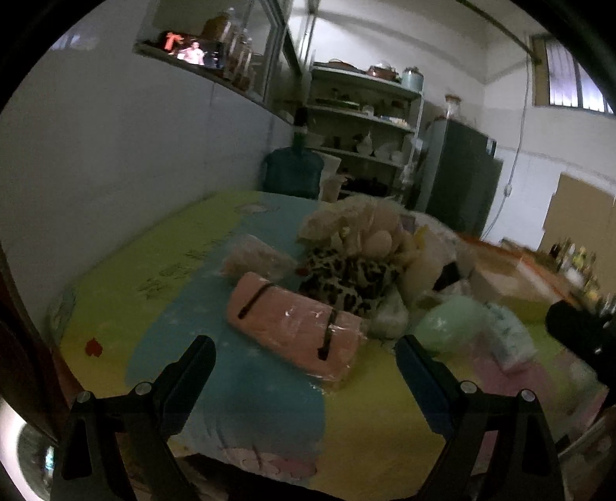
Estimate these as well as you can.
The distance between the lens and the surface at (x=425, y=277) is 19.6 cm.
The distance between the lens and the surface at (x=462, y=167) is 165.4 cm.
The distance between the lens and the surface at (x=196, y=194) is 45.1 cm.
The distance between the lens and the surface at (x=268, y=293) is 15.6 cm.
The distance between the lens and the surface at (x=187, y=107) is 32.7 cm.
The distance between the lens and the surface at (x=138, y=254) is 23.1 cm.
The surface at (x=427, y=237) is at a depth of 21.7 cm.
